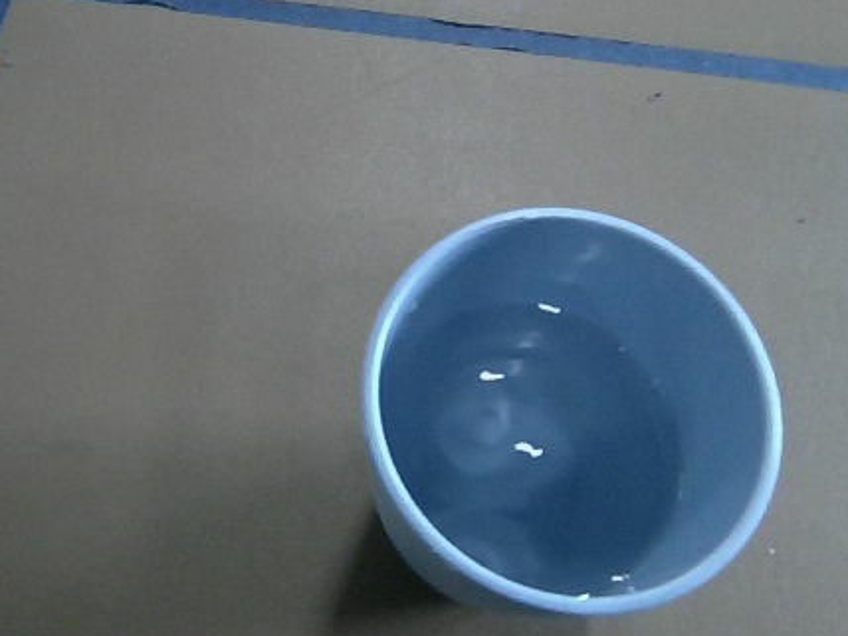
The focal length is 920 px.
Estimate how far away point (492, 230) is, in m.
0.188
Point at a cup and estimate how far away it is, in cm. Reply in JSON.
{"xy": [573, 407], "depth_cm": 24.9}
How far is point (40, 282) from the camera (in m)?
0.295
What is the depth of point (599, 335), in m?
0.222
